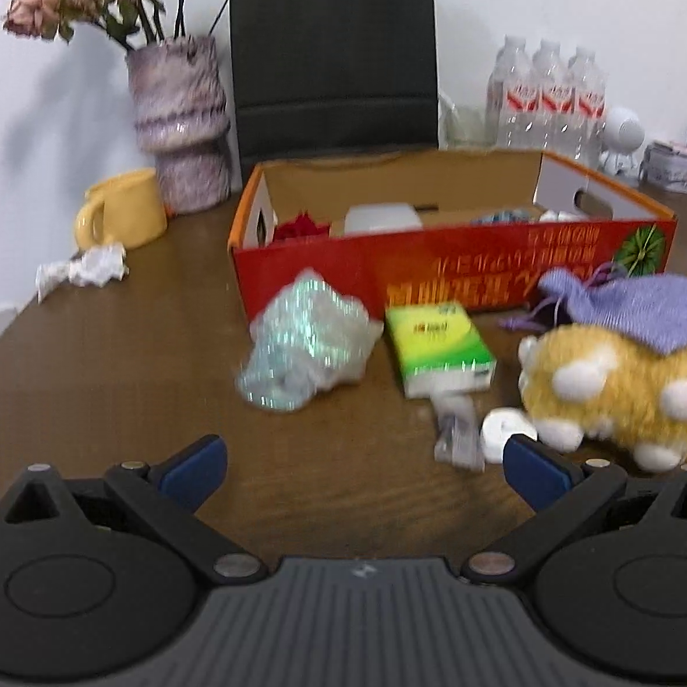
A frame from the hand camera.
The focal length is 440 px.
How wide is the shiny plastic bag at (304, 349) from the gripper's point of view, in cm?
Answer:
6.0 centimeters
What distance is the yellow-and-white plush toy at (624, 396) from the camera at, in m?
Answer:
0.166 meters
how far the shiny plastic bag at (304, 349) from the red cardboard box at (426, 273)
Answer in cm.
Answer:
10.0 centimeters
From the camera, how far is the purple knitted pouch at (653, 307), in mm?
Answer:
186 millimeters
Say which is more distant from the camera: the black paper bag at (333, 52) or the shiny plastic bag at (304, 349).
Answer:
the black paper bag
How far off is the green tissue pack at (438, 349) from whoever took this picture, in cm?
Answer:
23.7 centimeters
